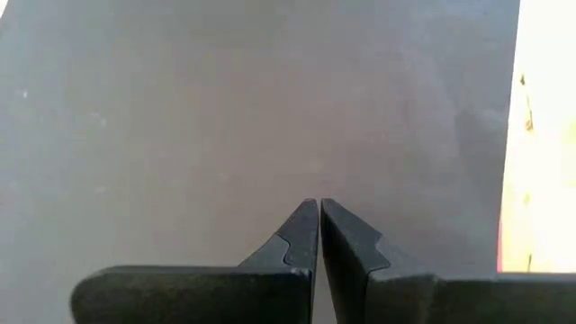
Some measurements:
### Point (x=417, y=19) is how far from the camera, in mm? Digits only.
133

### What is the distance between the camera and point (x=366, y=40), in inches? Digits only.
5.4

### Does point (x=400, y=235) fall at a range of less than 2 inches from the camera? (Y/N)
N.

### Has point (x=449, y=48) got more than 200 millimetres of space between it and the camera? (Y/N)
N.

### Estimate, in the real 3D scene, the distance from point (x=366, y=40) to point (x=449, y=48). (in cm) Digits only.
3.6

